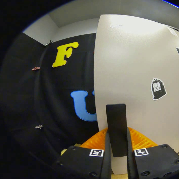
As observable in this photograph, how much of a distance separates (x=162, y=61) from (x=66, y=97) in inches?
27.67

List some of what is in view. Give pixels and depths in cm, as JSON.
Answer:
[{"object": "black upright handle", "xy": [116, 129], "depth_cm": 11.9}, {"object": "black booth wall", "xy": [61, 99], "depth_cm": 71.4}, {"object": "tall pale cabinet door", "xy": [142, 74], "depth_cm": 15.2}]

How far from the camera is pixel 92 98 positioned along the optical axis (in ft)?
2.178

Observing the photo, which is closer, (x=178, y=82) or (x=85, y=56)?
(x=178, y=82)

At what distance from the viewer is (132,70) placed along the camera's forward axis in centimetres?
15.9

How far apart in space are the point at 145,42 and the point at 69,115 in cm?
74.4

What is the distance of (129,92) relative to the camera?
0.518 feet

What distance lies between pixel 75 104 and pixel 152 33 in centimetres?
70.8

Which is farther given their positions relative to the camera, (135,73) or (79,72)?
(79,72)

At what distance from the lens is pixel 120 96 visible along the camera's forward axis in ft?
0.528

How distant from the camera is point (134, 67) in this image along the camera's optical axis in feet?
0.519

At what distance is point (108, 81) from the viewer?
0.170 metres

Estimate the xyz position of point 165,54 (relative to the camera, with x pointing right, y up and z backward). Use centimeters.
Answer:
(18.5, 11.5, -13.4)

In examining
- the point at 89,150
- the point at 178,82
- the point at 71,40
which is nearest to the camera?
the point at 89,150

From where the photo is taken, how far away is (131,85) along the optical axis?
158 mm

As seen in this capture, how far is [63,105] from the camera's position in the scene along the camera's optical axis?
0.706 metres

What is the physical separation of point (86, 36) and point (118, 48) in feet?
2.624

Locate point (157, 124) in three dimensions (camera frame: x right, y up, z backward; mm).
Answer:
(154, -100, -132)
